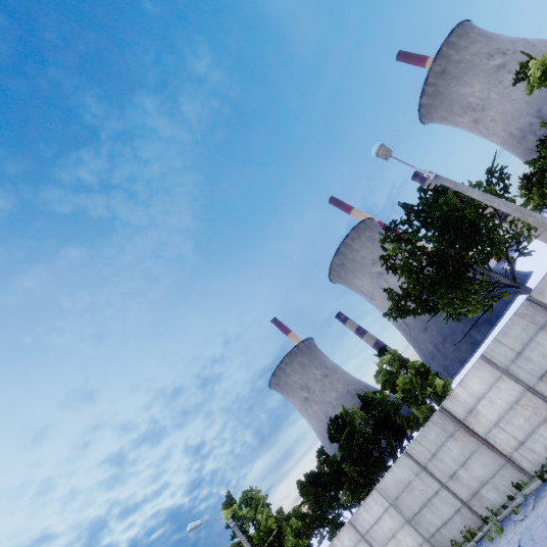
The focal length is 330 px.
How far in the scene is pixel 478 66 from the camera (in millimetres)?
72733

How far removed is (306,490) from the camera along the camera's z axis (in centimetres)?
2336

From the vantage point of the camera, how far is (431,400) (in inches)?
768

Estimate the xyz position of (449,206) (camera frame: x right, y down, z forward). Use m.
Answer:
(8.39, -3.18, 15.10)

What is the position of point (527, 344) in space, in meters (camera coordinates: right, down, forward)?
(9.48, 2.62, 11.91)

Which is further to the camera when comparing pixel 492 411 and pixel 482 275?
pixel 482 275

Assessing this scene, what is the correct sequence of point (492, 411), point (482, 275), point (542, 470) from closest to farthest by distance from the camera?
point (542, 470)
point (492, 411)
point (482, 275)

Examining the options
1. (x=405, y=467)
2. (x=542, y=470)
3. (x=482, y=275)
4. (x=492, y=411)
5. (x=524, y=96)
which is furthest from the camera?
(x=524, y=96)

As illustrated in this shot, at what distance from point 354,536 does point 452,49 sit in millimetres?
96799

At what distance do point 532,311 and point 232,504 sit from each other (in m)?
26.2

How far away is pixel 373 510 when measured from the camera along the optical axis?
16.6m

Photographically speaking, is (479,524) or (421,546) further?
(421,546)

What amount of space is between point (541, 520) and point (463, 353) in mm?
73386

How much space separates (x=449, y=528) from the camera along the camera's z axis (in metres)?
14.3

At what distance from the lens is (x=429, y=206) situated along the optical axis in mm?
16731

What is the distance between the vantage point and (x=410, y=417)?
19054mm

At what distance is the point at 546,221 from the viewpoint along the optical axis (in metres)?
10.1

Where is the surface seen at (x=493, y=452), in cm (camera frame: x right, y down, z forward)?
(880, 710, 1290)

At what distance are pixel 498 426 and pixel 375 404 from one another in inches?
391

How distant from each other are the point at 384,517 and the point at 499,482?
20.0ft

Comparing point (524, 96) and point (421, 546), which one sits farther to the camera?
point (524, 96)

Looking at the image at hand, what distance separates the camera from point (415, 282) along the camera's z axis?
1418 cm

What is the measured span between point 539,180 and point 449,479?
14.3 metres
